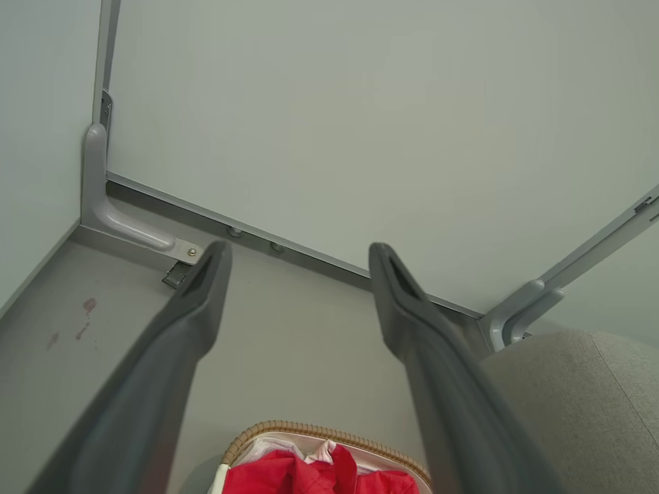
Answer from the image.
Prompt: Would you say the clothing at x=318, y=478 sits under 60 centimetres away from the camera? Reply YES or NO.
Response: YES.

Prompt: What's the range from the camera to point x=248, y=95?
Response: About 51.7 centimetres.

Prompt: Which one's nearer, point x=173, y=116 or point x=361, y=312?
Response: Point x=173, y=116.

Prompt: Point x=25, y=326: more than 69 centimetres from the lens or not? Reply YES or NO.
Response: NO.

Prompt: how far between point x=614, y=372 and the clothing at x=318, y=478
Response: About 42.3 centimetres.

Prompt: From this vantage point, how far off is point x=341, y=79?
Response: About 51.0 centimetres.

